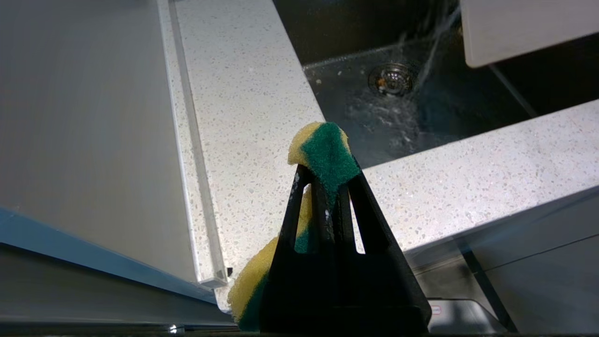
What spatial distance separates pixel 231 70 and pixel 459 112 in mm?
480

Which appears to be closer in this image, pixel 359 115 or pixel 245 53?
pixel 245 53

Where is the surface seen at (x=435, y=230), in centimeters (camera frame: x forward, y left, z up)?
(32.3, -14.9, -5.8)

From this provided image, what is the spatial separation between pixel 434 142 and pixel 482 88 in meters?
0.184

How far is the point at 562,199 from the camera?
1.117 ft

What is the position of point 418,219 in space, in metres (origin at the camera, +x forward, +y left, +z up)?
(0.329, -0.132, -0.047)

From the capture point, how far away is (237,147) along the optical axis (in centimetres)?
37.2

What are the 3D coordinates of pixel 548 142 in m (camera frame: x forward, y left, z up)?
(0.370, -0.313, 0.041)

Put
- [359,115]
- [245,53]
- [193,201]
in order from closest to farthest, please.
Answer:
[193,201]
[245,53]
[359,115]

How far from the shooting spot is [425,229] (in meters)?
0.323

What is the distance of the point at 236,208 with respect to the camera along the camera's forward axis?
0.335m

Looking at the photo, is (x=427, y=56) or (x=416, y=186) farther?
(x=427, y=56)

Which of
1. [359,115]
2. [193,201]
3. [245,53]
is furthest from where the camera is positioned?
[359,115]

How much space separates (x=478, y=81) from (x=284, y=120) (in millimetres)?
521

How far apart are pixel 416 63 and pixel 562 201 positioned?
46.8cm

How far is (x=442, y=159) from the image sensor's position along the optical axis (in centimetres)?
36.2

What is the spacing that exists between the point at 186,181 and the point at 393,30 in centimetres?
62.7

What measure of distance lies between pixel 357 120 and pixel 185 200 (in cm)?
43.5

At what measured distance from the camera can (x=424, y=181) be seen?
0.350m

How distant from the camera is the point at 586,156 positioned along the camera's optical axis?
14.17 inches

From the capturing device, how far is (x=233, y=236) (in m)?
0.320

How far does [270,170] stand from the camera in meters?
0.357
